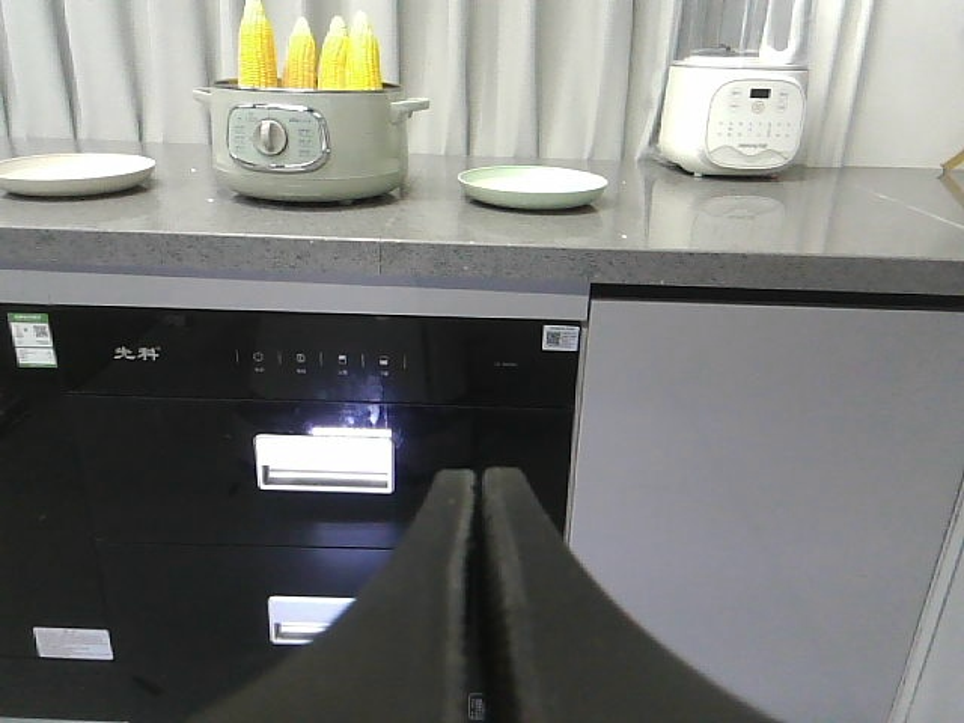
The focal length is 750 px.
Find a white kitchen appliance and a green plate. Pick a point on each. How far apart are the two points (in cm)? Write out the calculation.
White kitchen appliance: pixel (734, 101), depth ≈ 113.8 cm
Green plate: pixel (550, 179), depth ≈ 106.1 cm
Gap across the image ≈ 31.5 cm
Depth gap = 113.8 − 106.1 = 7.7 cm
Straight-line distance = √(gap across the image² + depth gap²) = √(31.5² + 7.7²) = 32.4 cm
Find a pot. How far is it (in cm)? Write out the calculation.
Position in the image: (286, 143)
Opposite edges: (213, 140), (406, 144)
Apparent size = √((406 − 213)² + (144 − 140)²) = 193 px
Physical size ≈ 23.1 cm
Distance = focal length × physical size / apparent size = 750 × 23.1 / 193 = 89.8 cm
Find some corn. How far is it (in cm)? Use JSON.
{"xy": [256, 36], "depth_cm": 95.2}
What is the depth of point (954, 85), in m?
1.319
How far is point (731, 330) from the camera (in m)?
0.824
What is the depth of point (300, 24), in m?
1.030
